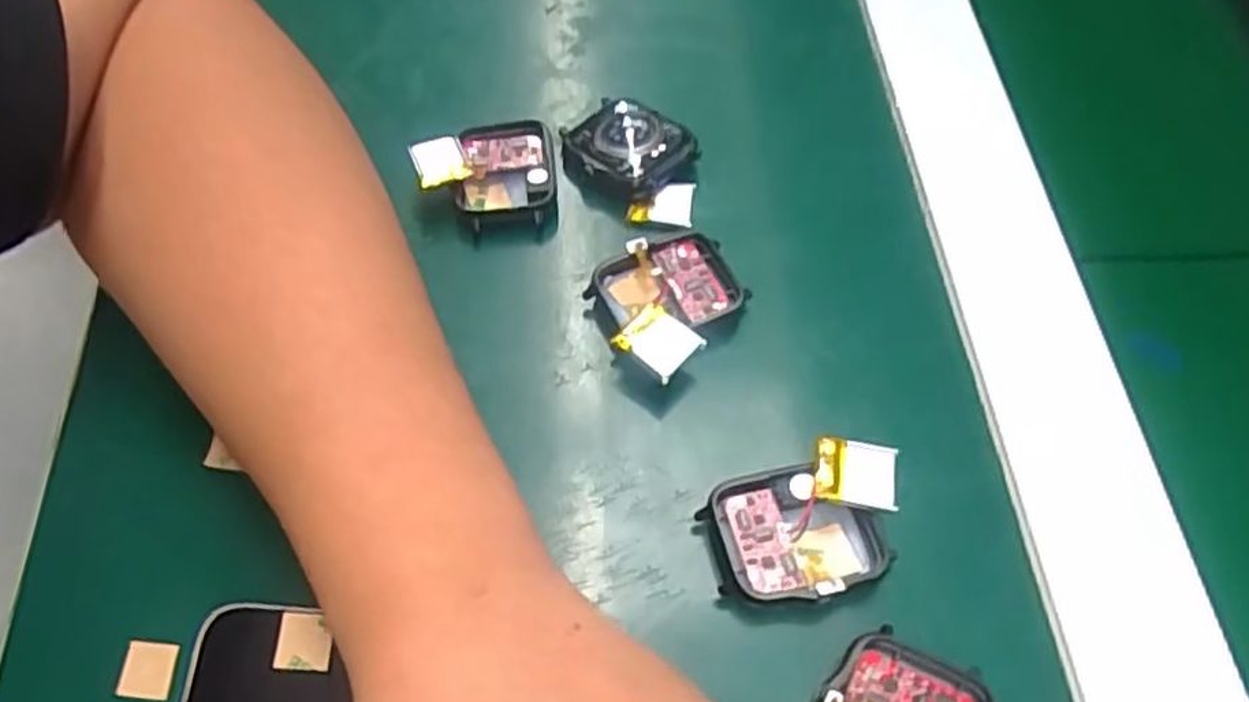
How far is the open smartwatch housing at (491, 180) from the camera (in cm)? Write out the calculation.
Edge pixels: (412, 164), (556, 164)
Real size ≈ 5.3 cm
Size in pixels = 556 - 412 = 144 px
Focal length ≈ 860 px
Distance = focal length × real size / size in pixels = 860 × 5.3 / 144 = 31.7 cm
